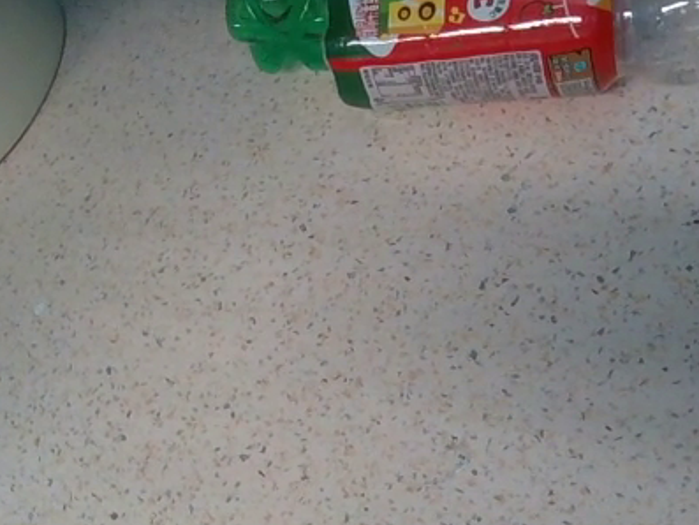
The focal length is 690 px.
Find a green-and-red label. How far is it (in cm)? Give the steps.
Position in the image: (513, 23)
Edge pixels: (328, 43), (614, 14)
Size in pixels = √((614 − 328)² + (43 − 14)²) = 287 px
Physical size ≈ 11.9 cm
Depth = focal length × physical size / size in pixels = 690 × 11.9 / 287 = 28.6 cm
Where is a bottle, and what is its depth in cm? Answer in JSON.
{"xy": [564, 18], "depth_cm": 26.6}
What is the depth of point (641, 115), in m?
0.296
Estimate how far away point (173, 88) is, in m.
0.417
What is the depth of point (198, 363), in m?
0.331
